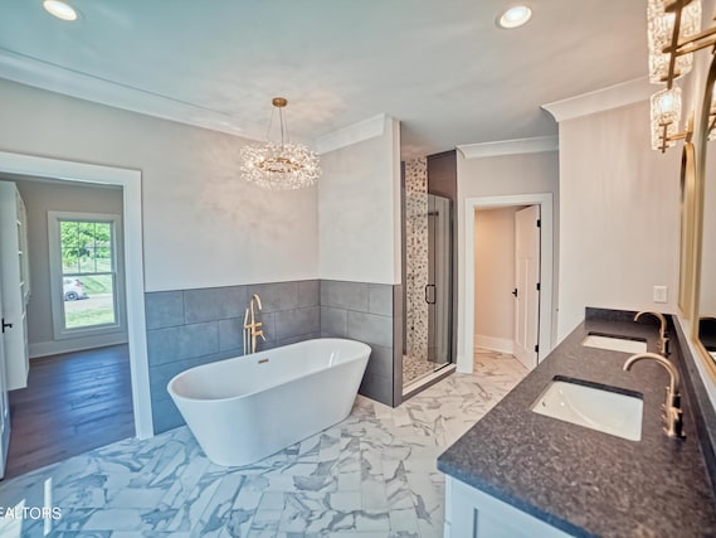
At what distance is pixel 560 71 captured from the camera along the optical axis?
7.52 ft

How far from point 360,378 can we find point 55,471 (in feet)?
7.39

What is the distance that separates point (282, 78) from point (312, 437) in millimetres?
2706

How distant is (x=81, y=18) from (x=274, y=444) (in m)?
2.82

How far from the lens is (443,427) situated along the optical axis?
2.87 metres

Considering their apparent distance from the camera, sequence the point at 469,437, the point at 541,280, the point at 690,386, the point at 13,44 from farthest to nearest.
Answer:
the point at 541,280
the point at 13,44
the point at 690,386
the point at 469,437

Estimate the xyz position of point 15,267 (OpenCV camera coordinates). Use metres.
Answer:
(-3.31, -0.01, 3.15)

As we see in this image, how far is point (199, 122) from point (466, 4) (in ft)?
7.40

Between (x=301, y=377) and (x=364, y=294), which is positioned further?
(x=364, y=294)

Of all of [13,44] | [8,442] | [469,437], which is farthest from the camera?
[8,442]

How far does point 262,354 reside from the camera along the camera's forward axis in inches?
123

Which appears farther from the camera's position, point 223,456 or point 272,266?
point 272,266

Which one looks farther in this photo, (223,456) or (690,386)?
(223,456)

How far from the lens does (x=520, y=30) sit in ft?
6.12

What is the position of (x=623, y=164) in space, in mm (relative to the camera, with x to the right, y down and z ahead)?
(1945, -766, 2502)

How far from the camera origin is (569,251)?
2.75m

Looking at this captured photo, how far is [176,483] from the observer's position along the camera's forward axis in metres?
2.16

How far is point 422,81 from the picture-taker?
7.89 feet

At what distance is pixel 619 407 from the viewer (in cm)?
138

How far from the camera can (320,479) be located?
2.20m

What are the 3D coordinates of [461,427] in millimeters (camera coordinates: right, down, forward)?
(874, 1353, 2872)

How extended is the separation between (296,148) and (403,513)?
252cm

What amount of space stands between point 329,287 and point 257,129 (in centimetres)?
176
